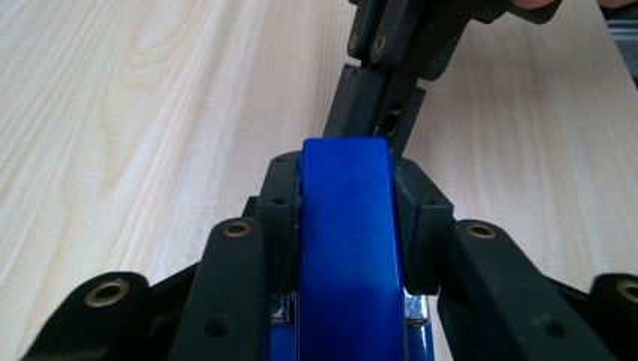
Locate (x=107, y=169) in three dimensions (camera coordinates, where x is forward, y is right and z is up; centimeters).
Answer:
(15.3, -10.0, 0.5)

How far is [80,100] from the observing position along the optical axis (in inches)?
6.90

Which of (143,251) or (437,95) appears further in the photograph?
(437,95)

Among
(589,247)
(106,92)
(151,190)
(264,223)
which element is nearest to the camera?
(264,223)

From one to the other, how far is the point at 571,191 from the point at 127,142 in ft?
0.658

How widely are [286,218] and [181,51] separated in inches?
6.48

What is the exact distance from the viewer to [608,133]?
0.475ft

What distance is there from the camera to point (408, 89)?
92mm

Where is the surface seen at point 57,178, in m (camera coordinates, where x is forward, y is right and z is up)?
(0.153, -0.123, 0.001)

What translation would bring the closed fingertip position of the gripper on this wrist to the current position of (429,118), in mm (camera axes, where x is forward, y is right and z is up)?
(42, 42, 32)

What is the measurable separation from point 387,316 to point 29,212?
16.5 centimetres

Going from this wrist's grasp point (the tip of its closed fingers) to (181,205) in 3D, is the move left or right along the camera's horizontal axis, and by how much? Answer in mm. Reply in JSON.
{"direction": "left", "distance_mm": 70}

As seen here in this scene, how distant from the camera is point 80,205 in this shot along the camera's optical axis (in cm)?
14.5

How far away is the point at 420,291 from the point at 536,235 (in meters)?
0.082

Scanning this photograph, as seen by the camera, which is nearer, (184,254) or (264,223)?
(264,223)

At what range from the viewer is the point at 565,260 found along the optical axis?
0.121 metres

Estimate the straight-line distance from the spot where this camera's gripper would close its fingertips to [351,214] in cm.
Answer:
4.1

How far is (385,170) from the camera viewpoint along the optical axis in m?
0.076

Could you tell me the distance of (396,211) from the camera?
0.073 m

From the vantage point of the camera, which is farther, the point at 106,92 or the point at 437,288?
the point at 106,92

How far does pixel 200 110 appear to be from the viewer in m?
0.165

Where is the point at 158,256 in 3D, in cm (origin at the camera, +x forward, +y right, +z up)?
(13.2, -6.5, -3.1)

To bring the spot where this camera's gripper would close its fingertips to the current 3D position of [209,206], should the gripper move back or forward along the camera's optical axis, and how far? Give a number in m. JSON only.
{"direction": "forward", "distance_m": 0.029}

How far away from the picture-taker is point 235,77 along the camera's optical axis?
6.86 inches

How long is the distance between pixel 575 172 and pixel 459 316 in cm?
11.4

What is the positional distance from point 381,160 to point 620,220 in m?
0.116

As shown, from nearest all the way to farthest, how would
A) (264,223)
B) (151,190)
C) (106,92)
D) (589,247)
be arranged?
(264,223) < (589,247) < (151,190) < (106,92)
